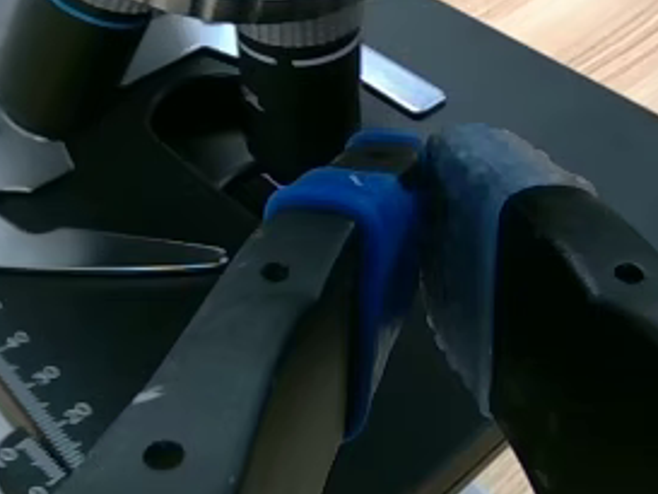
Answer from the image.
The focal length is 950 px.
**how about the objective lens seen at (300, 78), is it farther than 300mm from the camera
Return a boolean.**
False

**What is the depth value of the surface at (136, 304)? Use a full sentence.**
The range from the camera to the surface at (136, 304) is 168mm.

**At what distance from the camera does the black stage seen at (625, 165) appear? Use a full sentence.**
Looking through the camera, the black stage seen at (625, 165) is about 191mm away.

**Which one is more in the foreground, the surface at (463, 22) or the surface at (145, 485)? Use a full sentence.**
In this photo, of the surface at (463, 22) and the surface at (145, 485), the one closer to the camera is the surface at (145, 485).

